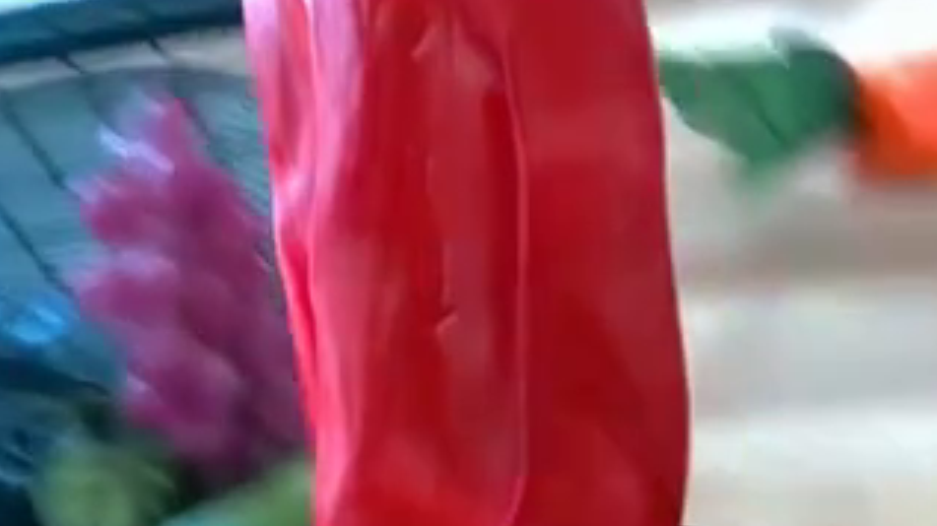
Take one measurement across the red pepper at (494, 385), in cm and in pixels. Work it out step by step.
Real size ≈ 3.1 cm
Edge pixels: (304, 407), (682, 364)
Apparent size = √((682 − 304)² + (407 − 364)²) = 380 px
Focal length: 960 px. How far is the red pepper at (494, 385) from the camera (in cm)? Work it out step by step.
Depth = focal length × real size ÷ apparent size = 960 × 3.1 ÷ 380 = 7.8 cm
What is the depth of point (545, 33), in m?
0.07
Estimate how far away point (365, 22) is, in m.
0.07
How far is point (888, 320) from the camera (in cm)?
31.3
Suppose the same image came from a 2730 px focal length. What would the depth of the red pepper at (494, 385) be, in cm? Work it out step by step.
Depth = focal length × real size ÷ apparent size = 2730 × 3.1 ÷ 380 = 22.3 cm
